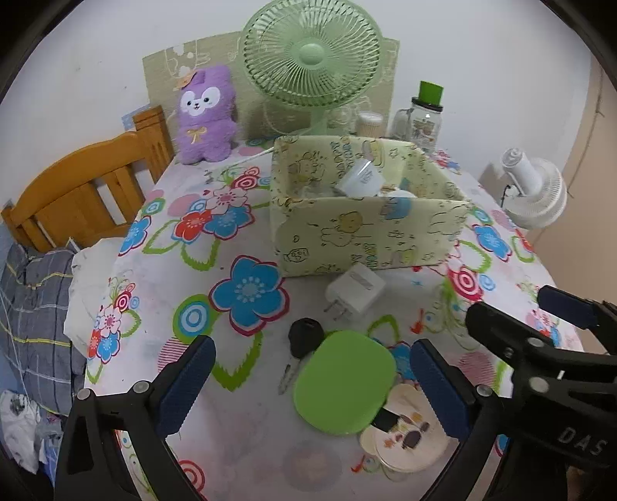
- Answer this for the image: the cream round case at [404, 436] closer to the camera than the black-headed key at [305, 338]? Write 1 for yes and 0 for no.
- 1
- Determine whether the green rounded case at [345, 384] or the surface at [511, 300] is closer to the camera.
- the green rounded case at [345, 384]
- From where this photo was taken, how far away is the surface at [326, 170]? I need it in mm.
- 307 millimetres
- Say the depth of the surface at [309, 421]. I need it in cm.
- 16.3 centimetres
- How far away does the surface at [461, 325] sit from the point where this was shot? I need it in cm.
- 22.1 centimetres
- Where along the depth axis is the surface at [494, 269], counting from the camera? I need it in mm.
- 272 millimetres
